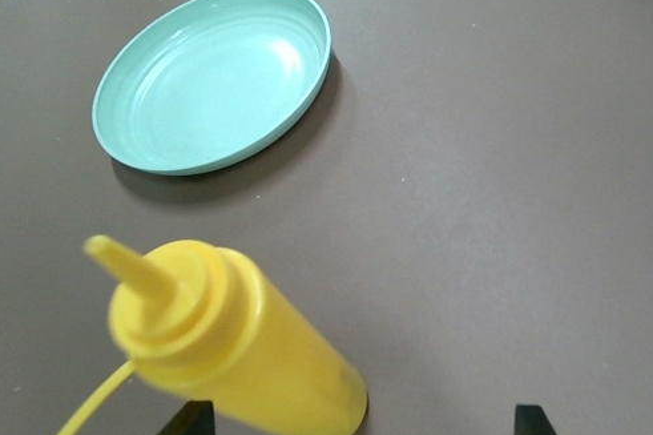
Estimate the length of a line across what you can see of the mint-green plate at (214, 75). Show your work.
True size ≈ 19.5 cm
Edge pixels: (100, 143), (326, 21)
Size in the image = sqrt((326 - 100)^2 + (143 - 21)^2) = 257 px
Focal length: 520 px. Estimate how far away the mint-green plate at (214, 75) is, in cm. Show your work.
Distance from the camera = focal length * true size / size in the image = 520 * 19.5 / 257 = 39.5 cm
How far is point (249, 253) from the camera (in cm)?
33.5
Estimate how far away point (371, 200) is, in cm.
33.6
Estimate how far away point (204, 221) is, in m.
0.357
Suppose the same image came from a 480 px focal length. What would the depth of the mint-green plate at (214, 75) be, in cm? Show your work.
Distance from the camera = focal length * true size / size in the image = 480 * 19.5 / 257 = 36.4 cm
